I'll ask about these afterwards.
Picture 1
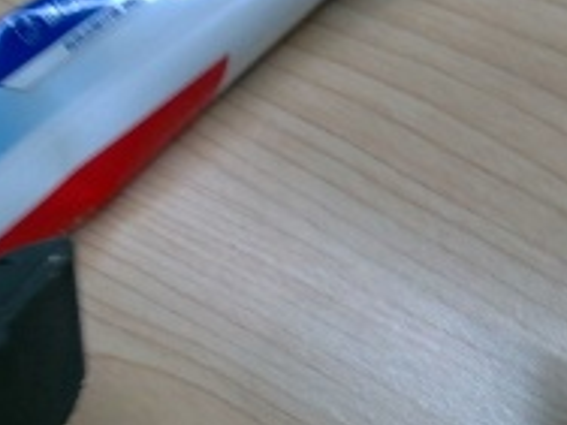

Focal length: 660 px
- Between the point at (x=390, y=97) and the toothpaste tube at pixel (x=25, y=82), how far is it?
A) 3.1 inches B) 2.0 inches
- A
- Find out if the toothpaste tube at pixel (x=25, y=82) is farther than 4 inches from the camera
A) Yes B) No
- A
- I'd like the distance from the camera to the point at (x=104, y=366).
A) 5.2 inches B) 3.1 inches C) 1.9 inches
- A
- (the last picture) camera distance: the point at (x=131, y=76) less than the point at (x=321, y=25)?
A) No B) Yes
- B
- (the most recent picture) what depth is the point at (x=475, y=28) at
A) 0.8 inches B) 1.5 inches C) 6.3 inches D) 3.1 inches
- C
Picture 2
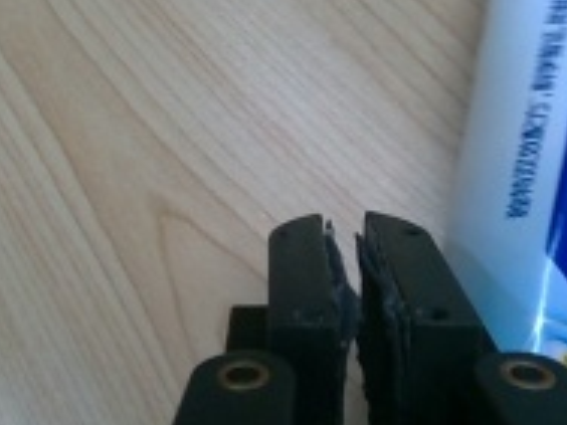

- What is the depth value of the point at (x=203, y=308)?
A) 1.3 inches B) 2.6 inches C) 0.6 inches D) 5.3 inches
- D
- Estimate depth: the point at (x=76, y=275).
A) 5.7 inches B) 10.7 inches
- A
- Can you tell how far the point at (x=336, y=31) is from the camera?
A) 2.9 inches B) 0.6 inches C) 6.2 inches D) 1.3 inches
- C
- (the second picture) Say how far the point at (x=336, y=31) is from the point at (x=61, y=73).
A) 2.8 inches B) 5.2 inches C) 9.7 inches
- A
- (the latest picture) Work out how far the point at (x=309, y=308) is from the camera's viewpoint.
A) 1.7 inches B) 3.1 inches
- B
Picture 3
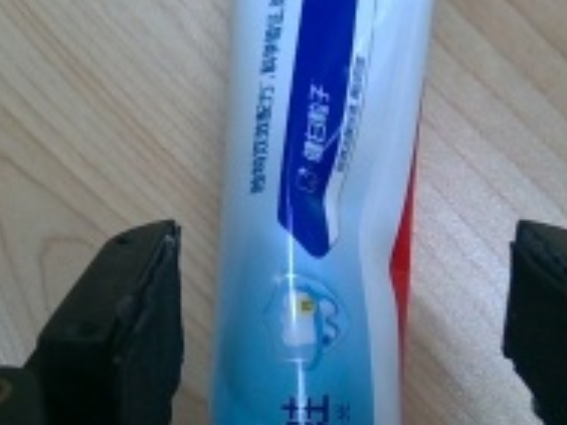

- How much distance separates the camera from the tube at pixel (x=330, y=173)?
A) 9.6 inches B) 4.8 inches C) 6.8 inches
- B
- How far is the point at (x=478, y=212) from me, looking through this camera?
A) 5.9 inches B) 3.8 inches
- A
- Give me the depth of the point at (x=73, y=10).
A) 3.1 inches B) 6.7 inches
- B
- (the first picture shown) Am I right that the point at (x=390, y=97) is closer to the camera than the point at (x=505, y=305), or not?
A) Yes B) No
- B
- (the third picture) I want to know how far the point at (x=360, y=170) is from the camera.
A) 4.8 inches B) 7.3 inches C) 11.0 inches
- A
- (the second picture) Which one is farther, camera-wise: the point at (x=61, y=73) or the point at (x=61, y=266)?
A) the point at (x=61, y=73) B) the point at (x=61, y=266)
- A
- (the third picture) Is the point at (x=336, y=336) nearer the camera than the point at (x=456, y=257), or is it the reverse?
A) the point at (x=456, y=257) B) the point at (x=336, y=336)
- B
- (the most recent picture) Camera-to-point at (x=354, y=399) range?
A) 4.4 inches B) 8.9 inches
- A
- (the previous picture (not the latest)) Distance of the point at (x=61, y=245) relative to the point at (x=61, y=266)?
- 0.2 inches.
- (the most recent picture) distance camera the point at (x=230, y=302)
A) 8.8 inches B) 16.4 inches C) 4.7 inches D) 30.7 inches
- C
